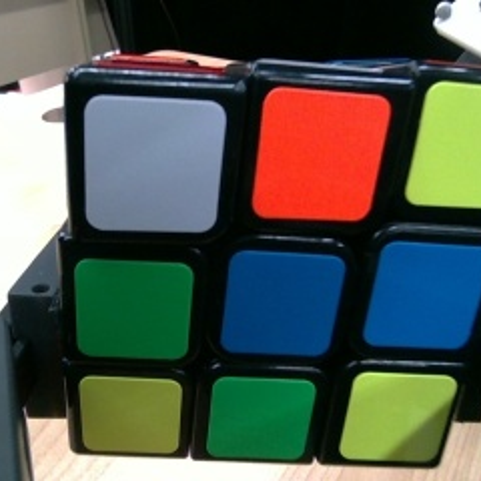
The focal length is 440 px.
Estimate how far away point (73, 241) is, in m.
0.066
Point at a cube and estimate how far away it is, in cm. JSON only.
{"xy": [289, 261], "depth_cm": 6.6}
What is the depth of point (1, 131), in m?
0.424
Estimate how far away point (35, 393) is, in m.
0.078
